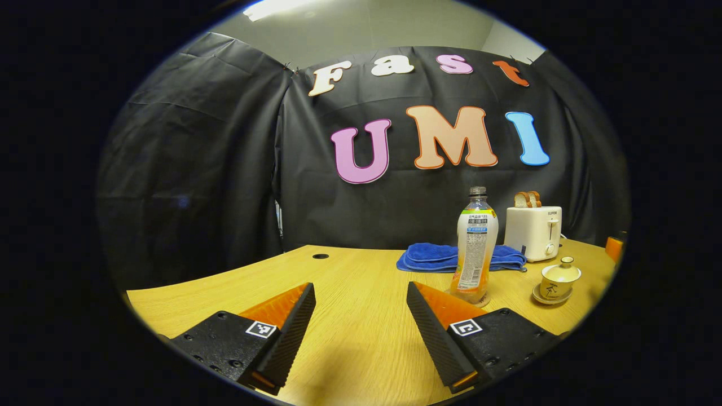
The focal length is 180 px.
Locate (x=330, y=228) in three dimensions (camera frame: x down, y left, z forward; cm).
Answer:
(11.7, 15.3, 82.8)

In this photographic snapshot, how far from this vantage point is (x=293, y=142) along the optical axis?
83.6 centimetres

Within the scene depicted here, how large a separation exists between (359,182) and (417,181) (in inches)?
10.33

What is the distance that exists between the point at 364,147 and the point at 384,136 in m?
0.109

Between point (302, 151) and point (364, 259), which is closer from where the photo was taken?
point (364, 259)

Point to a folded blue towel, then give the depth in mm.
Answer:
(445, 256), 462 mm

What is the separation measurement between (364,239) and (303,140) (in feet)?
2.117

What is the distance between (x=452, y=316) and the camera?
0.267ft

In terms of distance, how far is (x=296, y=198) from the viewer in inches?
32.30

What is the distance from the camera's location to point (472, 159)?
25.36 inches

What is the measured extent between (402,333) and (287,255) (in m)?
0.599

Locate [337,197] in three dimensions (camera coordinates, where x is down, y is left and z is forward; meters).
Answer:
(-0.051, 0.126, 0.843)

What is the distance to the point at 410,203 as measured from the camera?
2.444ft

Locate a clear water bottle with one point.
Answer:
(476, 248)

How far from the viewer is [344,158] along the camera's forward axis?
840mm

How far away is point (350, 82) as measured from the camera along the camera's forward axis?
2.764ft

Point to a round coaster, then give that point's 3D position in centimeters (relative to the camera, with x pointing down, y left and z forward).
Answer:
(483, 303), at (19.8, -21.6, 22.9)

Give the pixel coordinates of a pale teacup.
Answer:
[558,280]

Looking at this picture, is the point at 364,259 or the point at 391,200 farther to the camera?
the point at 391,200

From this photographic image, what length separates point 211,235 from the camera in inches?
19.90
